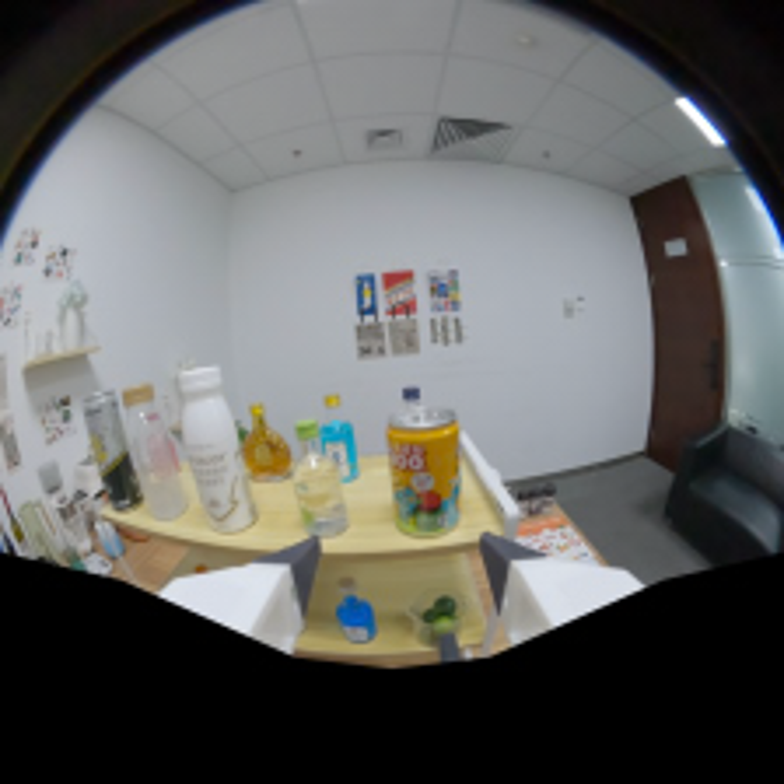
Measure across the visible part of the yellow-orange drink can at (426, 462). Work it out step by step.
Physical span ≈ 4.8 cm
Opposite edges: (390, 462), (456, 462)
Span in pixels = 456 - 390 = 66 px
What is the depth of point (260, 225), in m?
1.827
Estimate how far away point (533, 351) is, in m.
2.005
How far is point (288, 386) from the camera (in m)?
2.036
